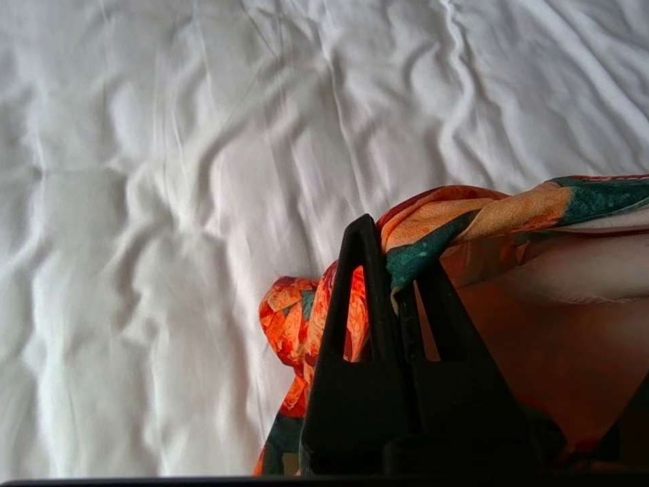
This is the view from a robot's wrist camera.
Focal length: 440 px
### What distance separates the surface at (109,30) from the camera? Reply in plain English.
I'd estimate 36.8 cm.

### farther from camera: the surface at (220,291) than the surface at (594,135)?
No

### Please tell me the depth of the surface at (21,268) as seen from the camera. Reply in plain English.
The depth is 30.6 cm.

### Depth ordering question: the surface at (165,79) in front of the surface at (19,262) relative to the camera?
No

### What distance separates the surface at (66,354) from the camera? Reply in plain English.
It's 29.0 cm away.

